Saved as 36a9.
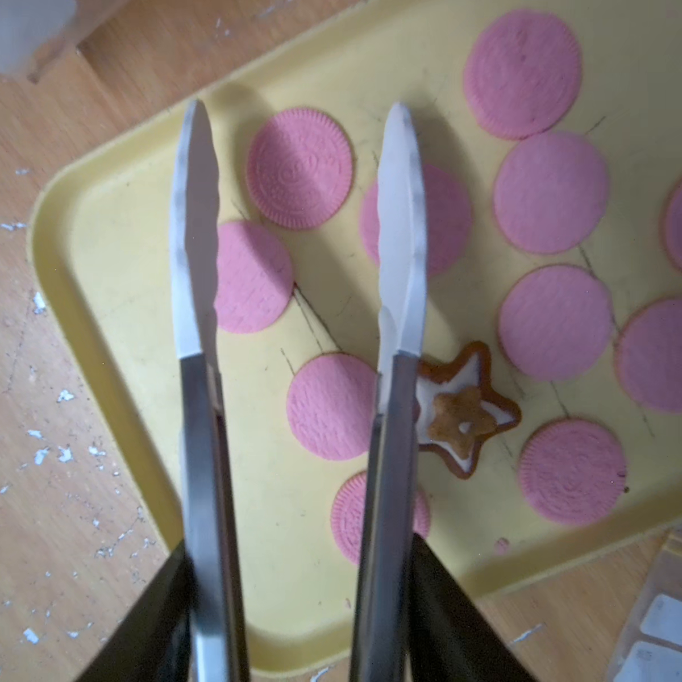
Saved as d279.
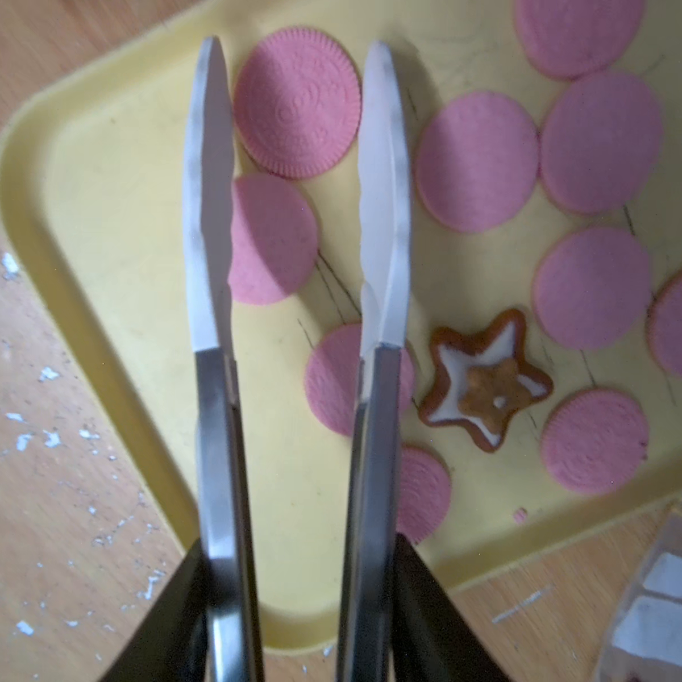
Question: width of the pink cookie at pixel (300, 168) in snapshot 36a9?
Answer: The width of the pink cookie at pixel (300, 168) in snapshot 36a9 is 4.3 centimeters.

